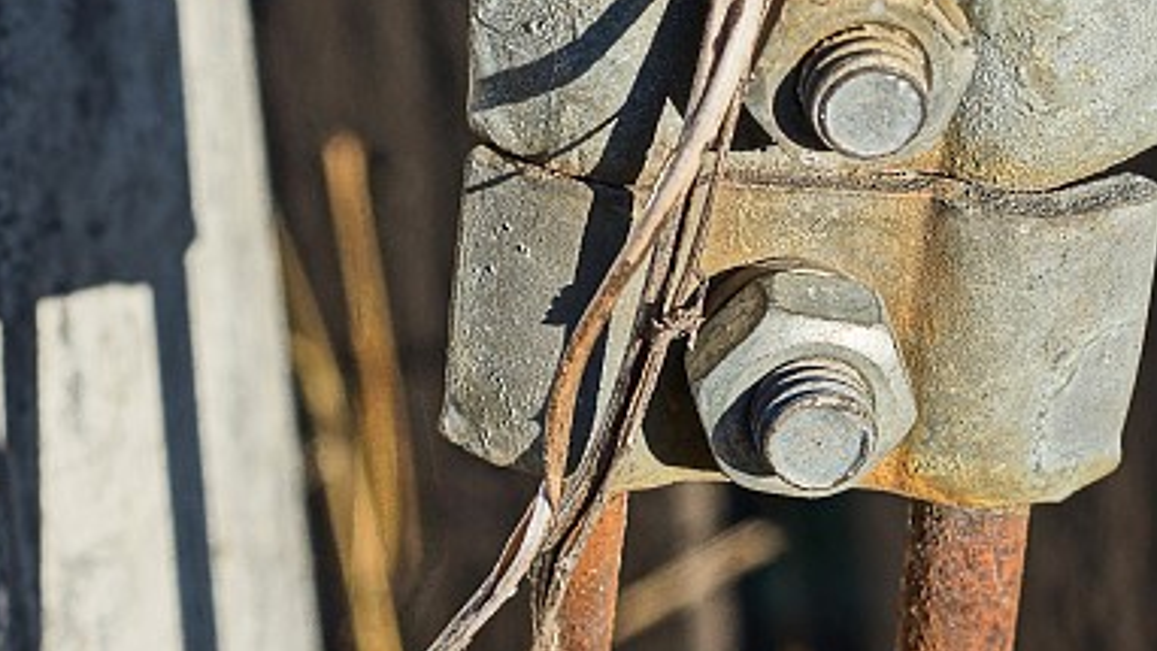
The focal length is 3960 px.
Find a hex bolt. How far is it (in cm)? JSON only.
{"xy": [801, 380], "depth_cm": 32.3}
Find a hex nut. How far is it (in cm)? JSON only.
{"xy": [861, 52], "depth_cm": 31.1}
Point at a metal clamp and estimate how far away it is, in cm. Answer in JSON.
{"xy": [843, 155], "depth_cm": 32.0}
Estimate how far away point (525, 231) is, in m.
0.332
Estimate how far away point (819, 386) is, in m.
0.321
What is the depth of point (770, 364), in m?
0.324
